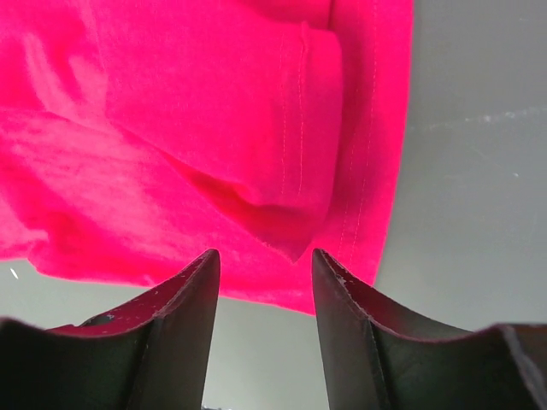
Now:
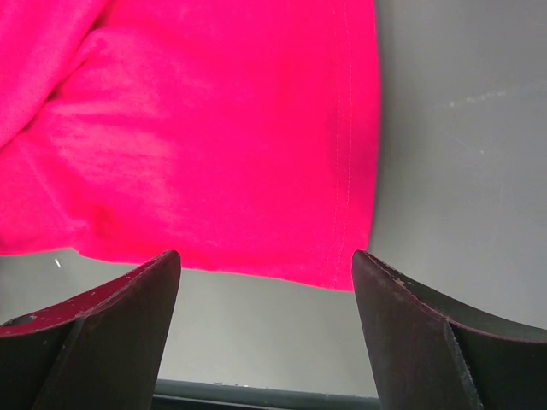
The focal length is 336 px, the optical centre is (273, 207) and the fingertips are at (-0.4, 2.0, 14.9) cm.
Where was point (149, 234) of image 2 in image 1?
[121, 248]
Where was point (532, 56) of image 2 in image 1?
out of view
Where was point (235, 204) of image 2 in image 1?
[224, 220]
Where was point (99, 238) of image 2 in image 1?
[61, 252]
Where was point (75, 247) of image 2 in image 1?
[31, 260]
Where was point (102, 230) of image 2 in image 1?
[64, 242]
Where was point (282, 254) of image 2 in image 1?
[277, 279]
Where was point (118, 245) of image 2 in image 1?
[84, 261]
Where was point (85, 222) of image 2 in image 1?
[45, 232]
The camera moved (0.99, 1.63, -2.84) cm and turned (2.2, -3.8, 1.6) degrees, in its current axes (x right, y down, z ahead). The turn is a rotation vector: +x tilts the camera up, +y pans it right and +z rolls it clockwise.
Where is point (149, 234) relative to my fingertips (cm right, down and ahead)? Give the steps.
Same point in image 1: (121, 248)
Lens distortion: small
Without the rotation = (121, 248) rotated by (-2.2, 3.8, -1.6) degrees = (148, 264)
Parallax in y = 264 - 234 = 30 px
Pixels from centre = 264 - 207 = 57 px
Depth = (focal length · move down - pixels from centre · move ahead) / parallax = (336 · 1.63 - 57 · (-2.84)) / 30 = (547.68 - (-161.88)) / 30 = 709.56 / 30 = 23.7 cm
Right of the camera = (x - centre x) · depth / focal length = (149 - 273) · 23.7 / 336 = -8.7 cm
Down from the camera = (y - centre y) · depth / focal length = (234 - 207) · 23.7 / 336 = 1.9 cm
From the fingertips = (right, down, depth) - fingertips = (-8.7, 1.9, 23.7) - (-0.4, 2.0, 14.9) = (-8.3, -0.1, 8.8) cm
Between the fingers? no
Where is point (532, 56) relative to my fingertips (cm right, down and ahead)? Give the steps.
Same point in image 1: out of view, so can't triangulate
Depth ≈ 14.0 cm
Right of the camera ≈ 10.9 cm
Down from the camera ≈ -6.4 cm
From the fingertips = (right, down, depth) - fingertips = (10.9, -6.4, 14.0) - (-0.4, 2.0, 14.9) = (11.3, -8.4, -0.9) cm
Between the fingers? no
